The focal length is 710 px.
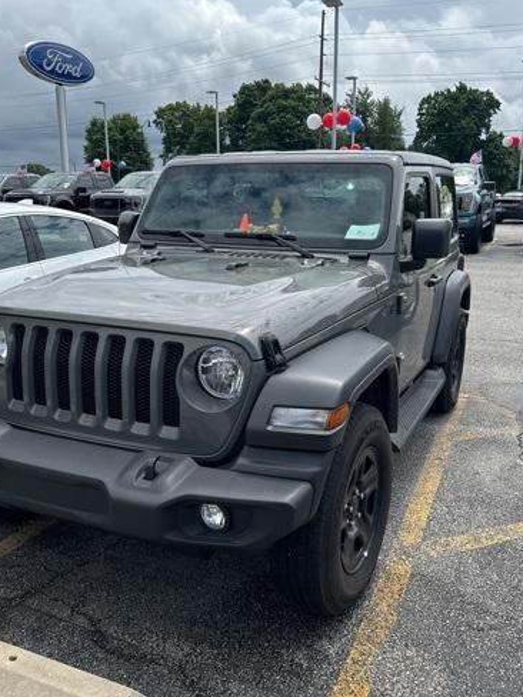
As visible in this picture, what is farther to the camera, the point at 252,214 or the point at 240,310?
the point at 252,214

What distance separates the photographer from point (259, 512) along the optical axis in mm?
2270

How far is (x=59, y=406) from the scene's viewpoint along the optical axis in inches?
106

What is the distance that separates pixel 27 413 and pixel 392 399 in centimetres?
154

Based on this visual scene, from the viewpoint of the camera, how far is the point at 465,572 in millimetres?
3303

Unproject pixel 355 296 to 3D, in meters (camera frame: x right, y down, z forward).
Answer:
(0.42, -0.23, 3.18)

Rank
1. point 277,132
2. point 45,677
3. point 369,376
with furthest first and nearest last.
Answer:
1. point 277,132
2. point 369,376
3. point 45,677

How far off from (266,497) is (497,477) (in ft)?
8.50

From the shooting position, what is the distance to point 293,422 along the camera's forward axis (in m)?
2.38

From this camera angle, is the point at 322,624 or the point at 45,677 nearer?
the point at 45,677

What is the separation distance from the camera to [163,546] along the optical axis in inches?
95.8

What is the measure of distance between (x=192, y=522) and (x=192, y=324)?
674mm

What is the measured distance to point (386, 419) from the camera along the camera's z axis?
3.21 m

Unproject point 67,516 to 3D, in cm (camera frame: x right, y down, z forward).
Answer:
(-69, 60, 253)

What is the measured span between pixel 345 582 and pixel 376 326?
4.07 ft

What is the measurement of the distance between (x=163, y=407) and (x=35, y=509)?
639 mm

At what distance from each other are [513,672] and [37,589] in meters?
2.00

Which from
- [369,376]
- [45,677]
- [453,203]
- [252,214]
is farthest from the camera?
[453,203]

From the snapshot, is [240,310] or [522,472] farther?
[522,472]

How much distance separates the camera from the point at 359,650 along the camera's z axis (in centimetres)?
275

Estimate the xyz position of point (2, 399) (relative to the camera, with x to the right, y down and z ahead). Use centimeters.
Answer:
(-104, 20, 282)

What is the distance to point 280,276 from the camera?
3.28 metres

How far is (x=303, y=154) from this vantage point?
3988 millimetres
